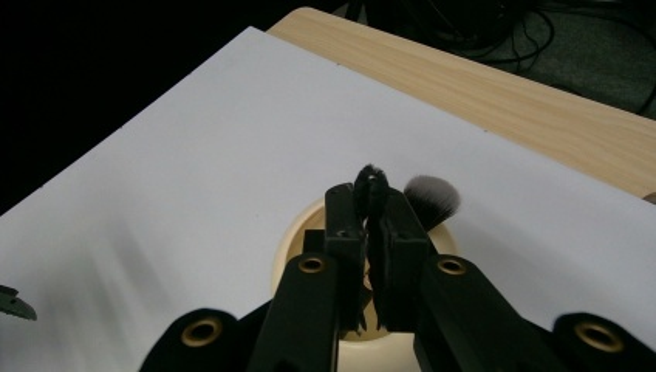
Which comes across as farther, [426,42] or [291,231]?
[426,42]

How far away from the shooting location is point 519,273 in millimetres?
239

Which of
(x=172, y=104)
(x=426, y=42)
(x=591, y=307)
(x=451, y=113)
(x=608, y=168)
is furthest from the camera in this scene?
(x=426, y=42)

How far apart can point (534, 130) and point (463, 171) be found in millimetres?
93

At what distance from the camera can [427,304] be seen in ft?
0.219

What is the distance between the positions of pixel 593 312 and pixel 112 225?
449 mm

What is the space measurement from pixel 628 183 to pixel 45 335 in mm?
541

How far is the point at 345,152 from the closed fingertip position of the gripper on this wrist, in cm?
23.2

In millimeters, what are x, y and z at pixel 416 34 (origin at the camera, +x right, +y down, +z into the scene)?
(370, -623, 1386)

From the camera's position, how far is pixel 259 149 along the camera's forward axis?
1.235ft

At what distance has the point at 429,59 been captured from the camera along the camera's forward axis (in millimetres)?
415

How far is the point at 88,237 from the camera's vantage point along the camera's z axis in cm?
37.6

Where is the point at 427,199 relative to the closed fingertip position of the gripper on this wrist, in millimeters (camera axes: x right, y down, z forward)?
(36, -1, 39)

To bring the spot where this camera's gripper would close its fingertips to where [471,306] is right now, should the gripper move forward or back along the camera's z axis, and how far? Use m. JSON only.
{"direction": "back", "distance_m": 0.054}

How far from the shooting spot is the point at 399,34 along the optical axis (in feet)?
4.711

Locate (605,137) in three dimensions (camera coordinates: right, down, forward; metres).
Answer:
(0.250, -0.044, 0.300)

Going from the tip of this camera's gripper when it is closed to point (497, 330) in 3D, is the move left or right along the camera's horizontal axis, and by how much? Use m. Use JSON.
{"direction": "right", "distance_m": 0.018}

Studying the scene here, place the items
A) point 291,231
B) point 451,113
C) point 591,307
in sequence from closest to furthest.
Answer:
point 291,231 < point 591,307 < point 451,113

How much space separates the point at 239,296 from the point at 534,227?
244 millimetres

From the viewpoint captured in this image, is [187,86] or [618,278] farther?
[187,86]

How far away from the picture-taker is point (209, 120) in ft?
1.410

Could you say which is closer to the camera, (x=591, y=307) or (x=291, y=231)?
(x=291, y=231)

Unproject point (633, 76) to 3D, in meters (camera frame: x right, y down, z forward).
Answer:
(1.022, -0.364, 1.117)

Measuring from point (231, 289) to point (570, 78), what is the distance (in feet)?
4.530

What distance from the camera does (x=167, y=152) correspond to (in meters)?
0.419

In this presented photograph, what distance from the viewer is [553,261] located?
237 millimetres

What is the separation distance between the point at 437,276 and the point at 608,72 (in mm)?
1498
